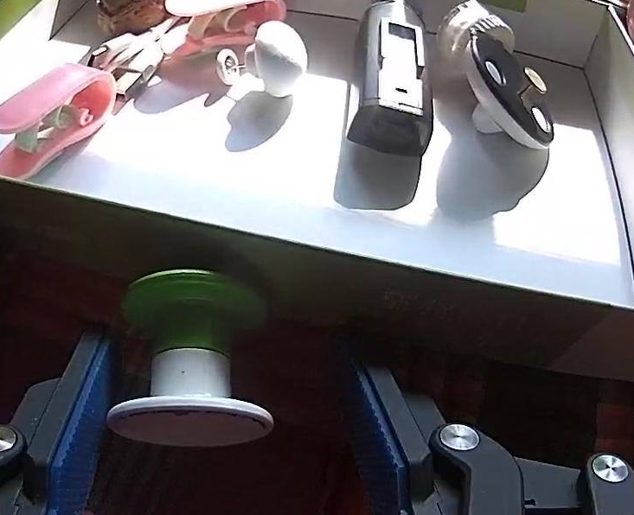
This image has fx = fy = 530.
Question: From the camera, how far is the spot at [173, 283]?
[a] 11 cm
[b] 20 cm
[c] 6 cm
Answer: a

Question: From the camera, how far is the spot at [4, 148]?
[a] 15 cm
[b] 10 cm
Answer: a

Question: From the camera, how far is the spot at [9, 282]?
[a] 5 cm
[b] 9 cm
[c] 21 cm
[d] 14 cm
Answer: d

Question: From the camera, how far is the spot at [151, 194]?
[a] 16 cm
[b] 22 cm
Answer: a

Question: From the camera, how far is the spot at [192, 286]?
[a] 5 cm
[b] 11 cm
[c] 1 cm
[d] 2 cm
Answer: b

Question: From the camera, how far is the spot at [609, 310]?
[a] 20 cm
[b] 37 cm
[c] 10 cm
Answer: c

